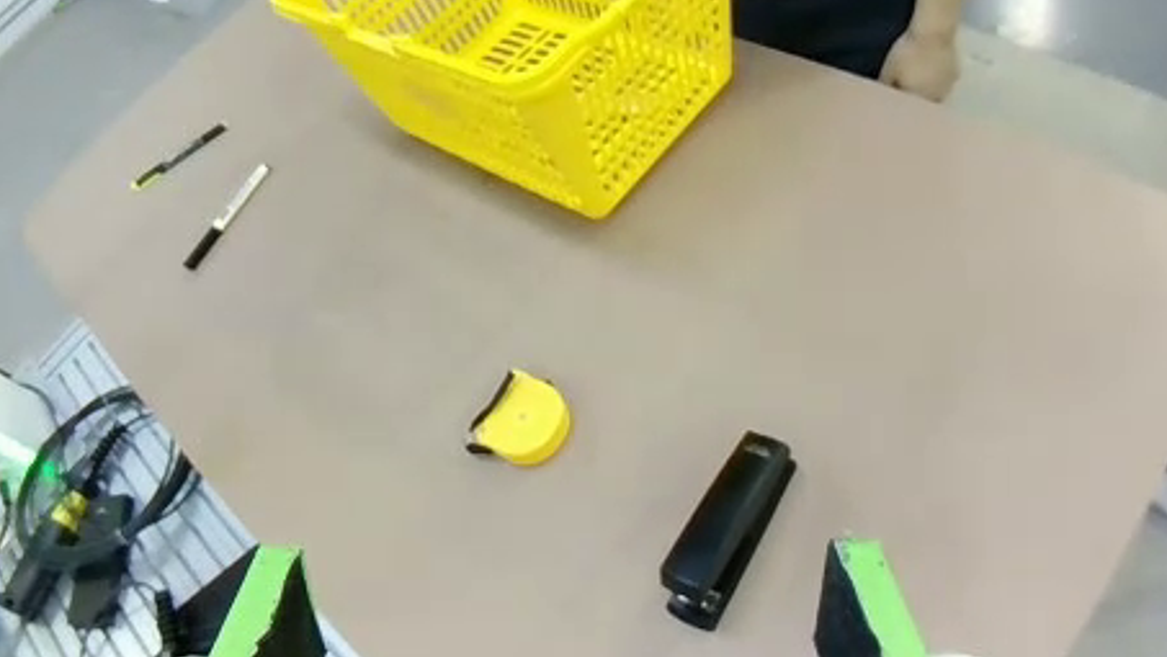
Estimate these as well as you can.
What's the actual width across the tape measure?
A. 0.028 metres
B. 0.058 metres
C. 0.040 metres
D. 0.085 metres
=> B
